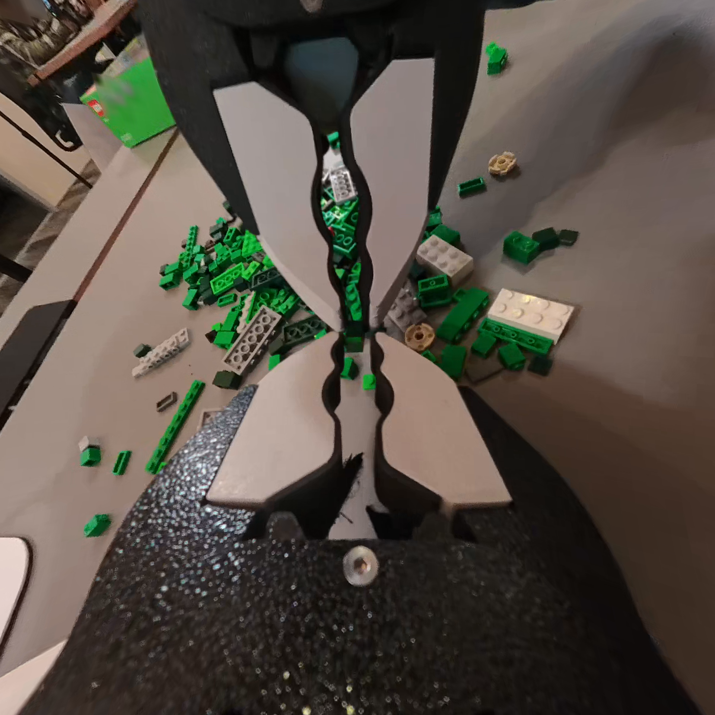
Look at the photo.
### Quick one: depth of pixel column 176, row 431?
7.9 in

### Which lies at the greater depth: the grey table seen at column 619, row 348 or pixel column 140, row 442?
pixel column 140, row 442

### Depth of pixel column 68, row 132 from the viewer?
86.0 in

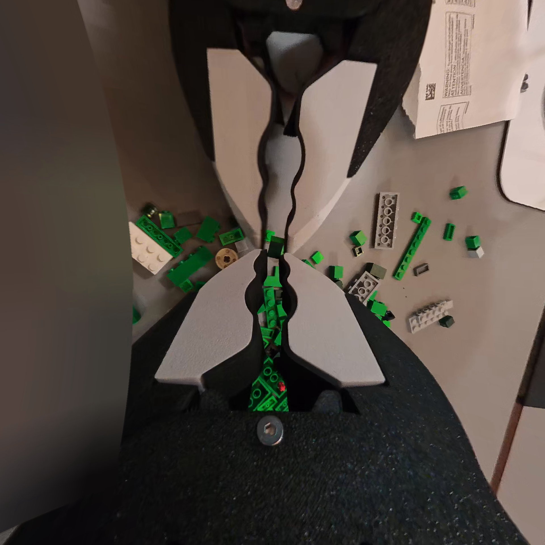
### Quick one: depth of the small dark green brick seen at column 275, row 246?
5.4 in

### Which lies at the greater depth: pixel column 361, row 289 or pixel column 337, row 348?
pixel column 361, row 289

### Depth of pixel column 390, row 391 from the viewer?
2.4 in

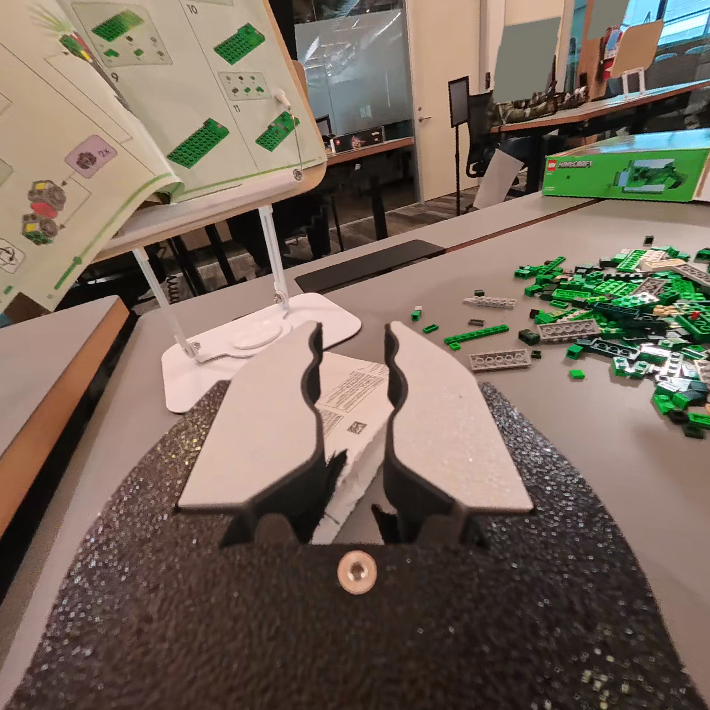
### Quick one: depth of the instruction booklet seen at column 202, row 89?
11.4 in

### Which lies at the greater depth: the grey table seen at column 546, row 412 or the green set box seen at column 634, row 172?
the green set box

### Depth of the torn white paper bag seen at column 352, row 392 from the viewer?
9.9 in

